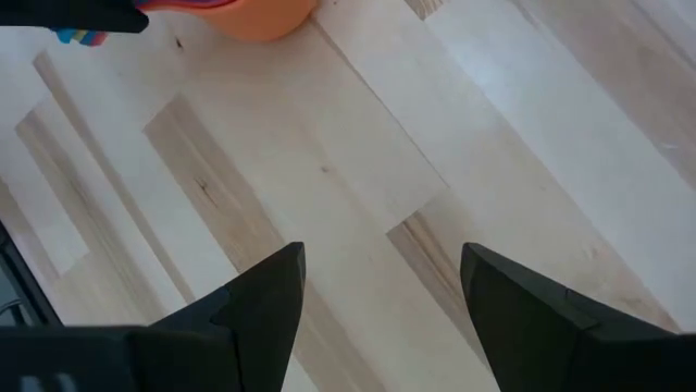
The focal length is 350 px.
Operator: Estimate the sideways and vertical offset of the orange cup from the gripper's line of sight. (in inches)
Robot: Left 2.4 inches, up 3.1 inches
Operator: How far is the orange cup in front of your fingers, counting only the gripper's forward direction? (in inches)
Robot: 4.1 inches
